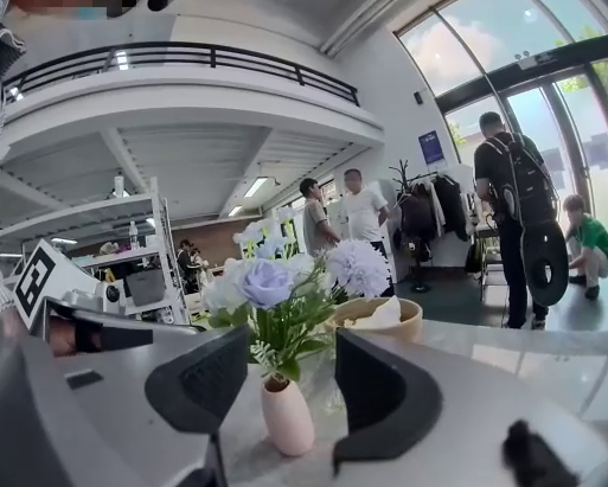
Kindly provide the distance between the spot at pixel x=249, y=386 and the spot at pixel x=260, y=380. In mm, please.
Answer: 27 millimetres
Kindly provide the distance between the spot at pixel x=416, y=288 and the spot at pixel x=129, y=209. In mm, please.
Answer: 3540 millimetres
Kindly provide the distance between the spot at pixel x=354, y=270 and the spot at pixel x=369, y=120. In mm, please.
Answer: 3272 millimetres
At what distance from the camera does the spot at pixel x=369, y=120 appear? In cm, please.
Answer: 250.5 centimetres
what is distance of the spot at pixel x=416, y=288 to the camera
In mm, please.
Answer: 2359 millimetres
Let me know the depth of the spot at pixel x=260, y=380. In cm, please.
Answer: 32.6 centimetres
